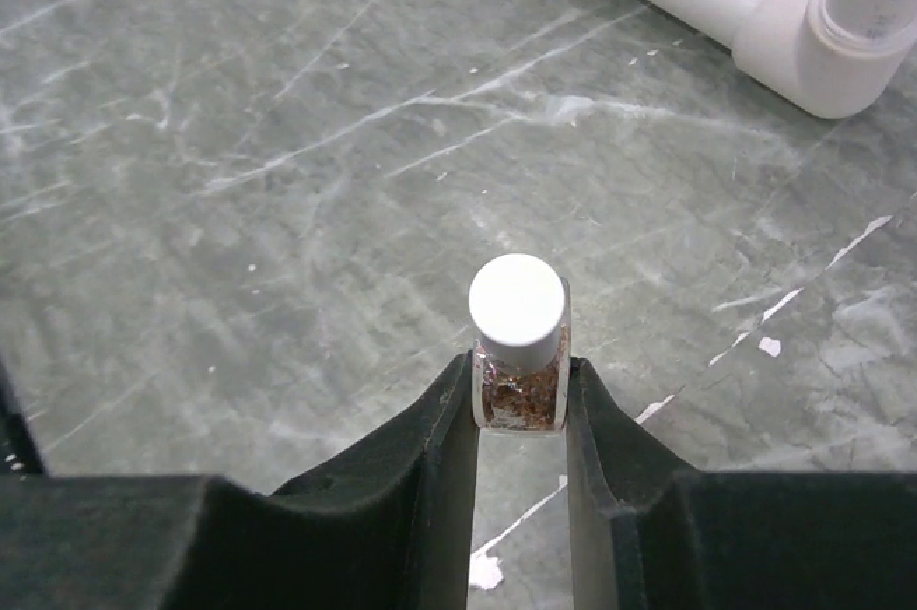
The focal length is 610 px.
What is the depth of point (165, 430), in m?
0.244
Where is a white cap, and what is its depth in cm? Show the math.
Pixel: (515, 290)
Edge pixels: (471, 311), (563, 311)
Span in pixels = 563 - 471 = 92 px
True span ≈ 1.5 cm
Depth = focal length · true span / span in pixels = 610 · 1.5 / 92 = 9.9 cm
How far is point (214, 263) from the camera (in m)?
0.260
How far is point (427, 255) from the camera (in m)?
0.242
